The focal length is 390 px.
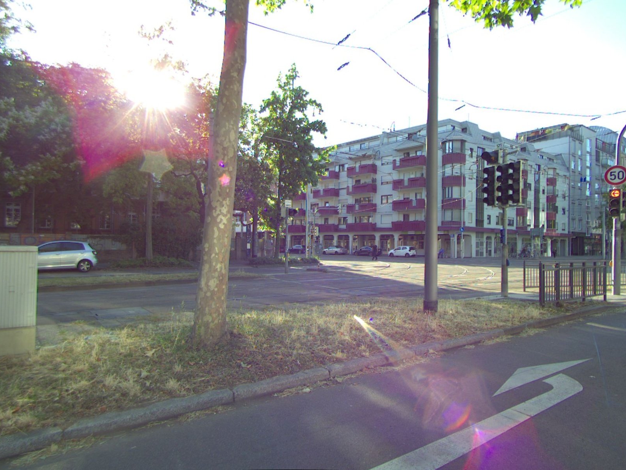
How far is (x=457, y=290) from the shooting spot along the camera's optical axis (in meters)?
12.2

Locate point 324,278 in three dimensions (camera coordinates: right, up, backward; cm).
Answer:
(44, -171, -1598)

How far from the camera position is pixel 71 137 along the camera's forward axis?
68.9 ft

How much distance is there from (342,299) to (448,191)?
4446cm

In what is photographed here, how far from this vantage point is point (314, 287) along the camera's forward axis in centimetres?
1279

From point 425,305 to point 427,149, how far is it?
279 centimetres

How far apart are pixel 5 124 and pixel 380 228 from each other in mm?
46404

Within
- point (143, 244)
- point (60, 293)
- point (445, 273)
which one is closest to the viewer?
point (60, 293)

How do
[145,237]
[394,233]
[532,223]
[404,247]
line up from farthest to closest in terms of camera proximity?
[532,223] > [394,233] > [404,247] > [145,237]

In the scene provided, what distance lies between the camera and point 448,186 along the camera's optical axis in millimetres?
49863

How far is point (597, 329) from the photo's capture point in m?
6.93

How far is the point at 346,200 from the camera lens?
6207cm

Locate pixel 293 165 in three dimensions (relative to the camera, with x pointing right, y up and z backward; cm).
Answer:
(-145, 484, -2772)

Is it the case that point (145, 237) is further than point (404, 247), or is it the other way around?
point (404, 247)

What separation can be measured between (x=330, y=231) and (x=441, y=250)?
19.4m

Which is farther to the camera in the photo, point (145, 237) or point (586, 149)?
point (586, 149)

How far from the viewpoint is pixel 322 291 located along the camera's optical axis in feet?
38.4

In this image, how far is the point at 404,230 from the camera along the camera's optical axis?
54.6m

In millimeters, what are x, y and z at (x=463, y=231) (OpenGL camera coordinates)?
(20175, 425, -53064)

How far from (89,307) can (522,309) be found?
9.13 m

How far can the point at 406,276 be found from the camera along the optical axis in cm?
1735

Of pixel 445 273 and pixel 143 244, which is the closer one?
pixel 445 273

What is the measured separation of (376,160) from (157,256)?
42106 millimetres
